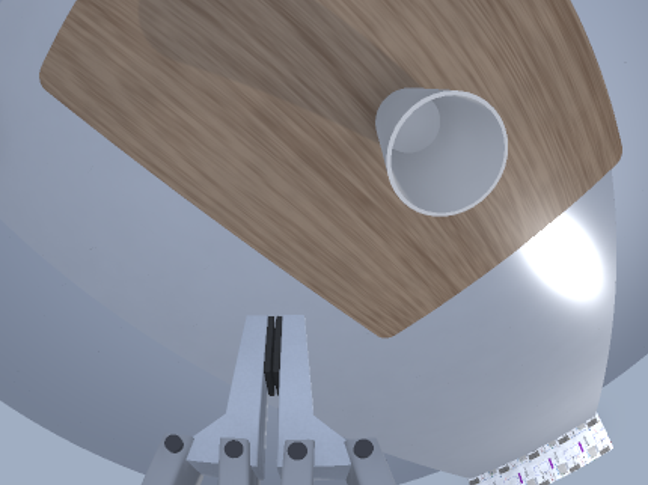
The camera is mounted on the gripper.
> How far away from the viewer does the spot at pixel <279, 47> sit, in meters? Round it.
0.24
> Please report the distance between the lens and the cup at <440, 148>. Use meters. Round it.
0.28
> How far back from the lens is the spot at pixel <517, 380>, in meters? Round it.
0.59
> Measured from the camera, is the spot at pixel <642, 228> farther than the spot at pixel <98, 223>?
Yes
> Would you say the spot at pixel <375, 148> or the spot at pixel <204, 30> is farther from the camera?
spot at pixel <375, 148>
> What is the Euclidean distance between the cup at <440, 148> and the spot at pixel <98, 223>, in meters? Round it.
0.36
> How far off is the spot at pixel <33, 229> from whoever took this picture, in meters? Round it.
0.30
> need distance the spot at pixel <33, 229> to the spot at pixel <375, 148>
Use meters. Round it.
0.41
